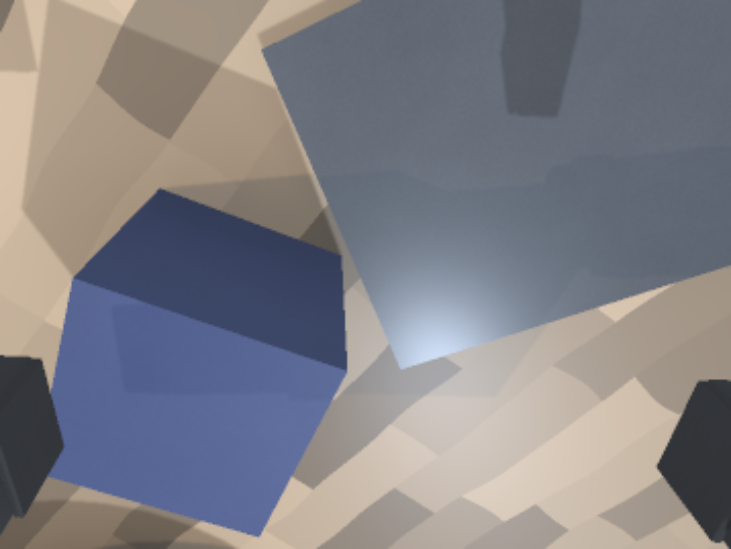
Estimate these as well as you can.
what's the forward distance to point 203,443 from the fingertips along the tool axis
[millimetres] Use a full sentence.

To be level with point 203,443, the gripper must still advance 12 millimetres.

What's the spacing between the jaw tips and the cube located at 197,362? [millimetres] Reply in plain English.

Distance from the fingertips to the cube located at 197,362: 32 millimetres.

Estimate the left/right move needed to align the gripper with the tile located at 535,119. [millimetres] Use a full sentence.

Seen from the wrist camera, the tile located at 535,119 is offset from the fingertips by 42 millimetres to the right.

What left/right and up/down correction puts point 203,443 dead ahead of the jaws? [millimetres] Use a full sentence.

For the TCP to aim directly at point 203,443, the required in-plane correction is 30 millimetres to the left and 19 millimetres down.

